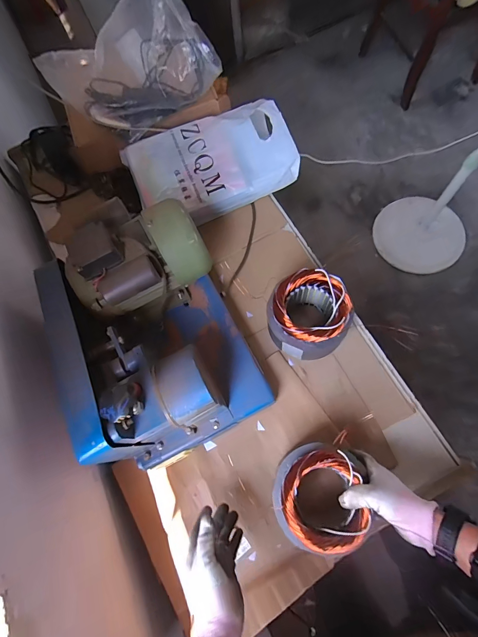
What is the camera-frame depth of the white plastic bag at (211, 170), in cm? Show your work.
Edges: (140, 199), (292, 137)
True size parallel to the image plane ≈ 37.0 cm
Size in the image = √((292 - 140)² + (199 - 137)²) = 164 px
Focal length ≈ 330 px
Distance from the camera = focal length · true size / size in the image = 330 · 37.0 / 164 = 74.5 cm
